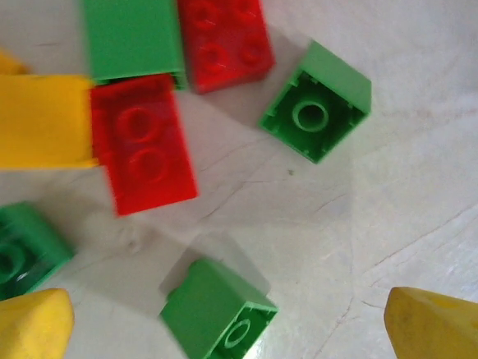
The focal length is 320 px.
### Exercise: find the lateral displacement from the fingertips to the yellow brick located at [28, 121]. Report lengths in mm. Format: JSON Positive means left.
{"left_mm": 68}

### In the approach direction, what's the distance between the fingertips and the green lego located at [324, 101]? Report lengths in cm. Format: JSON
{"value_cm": 5.7}

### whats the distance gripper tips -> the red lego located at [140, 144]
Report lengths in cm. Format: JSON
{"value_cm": 6.6}

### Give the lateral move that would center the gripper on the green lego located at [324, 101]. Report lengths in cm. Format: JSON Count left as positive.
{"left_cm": -3.7}

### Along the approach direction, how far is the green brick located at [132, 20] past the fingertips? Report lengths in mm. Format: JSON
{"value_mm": 55}

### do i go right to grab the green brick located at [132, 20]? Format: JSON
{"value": false}

